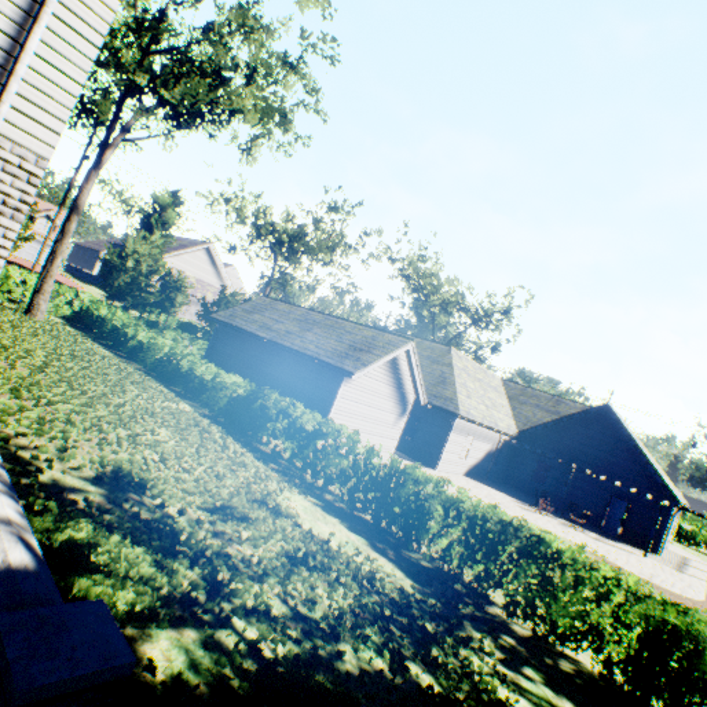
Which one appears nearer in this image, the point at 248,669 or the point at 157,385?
the point at 248,669

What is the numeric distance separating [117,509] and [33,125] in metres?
4.61

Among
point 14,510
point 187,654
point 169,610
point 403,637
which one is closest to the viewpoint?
point 14,510

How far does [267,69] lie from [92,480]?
80.7ft

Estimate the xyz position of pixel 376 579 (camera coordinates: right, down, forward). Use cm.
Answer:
(41, 395, 767)

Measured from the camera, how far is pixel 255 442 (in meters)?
14.8

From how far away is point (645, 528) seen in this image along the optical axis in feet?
85.2

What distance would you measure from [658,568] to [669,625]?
686 inches

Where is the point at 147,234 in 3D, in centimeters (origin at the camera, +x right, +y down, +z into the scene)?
(-2043, -1189, 4464)

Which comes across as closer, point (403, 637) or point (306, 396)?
point (403, 637)

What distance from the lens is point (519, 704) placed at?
590 cm

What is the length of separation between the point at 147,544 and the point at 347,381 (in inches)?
518

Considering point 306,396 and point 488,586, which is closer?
point 488,586

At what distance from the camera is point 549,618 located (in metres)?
8.13

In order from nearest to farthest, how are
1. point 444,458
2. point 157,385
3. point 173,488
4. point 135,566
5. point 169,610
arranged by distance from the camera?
1. point 169,610
2. point 135,566
3. point 173,488
4. point 157,385
5. point 444,458

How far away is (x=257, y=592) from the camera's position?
5.24m

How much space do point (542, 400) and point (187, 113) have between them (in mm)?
32996

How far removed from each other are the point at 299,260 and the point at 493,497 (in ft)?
68.2

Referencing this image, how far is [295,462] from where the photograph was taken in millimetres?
13457

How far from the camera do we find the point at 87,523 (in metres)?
4.61

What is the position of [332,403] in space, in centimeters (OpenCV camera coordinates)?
(-81, 198, 1746)

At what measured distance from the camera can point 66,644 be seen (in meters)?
1.87

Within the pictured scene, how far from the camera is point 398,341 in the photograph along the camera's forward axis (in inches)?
749
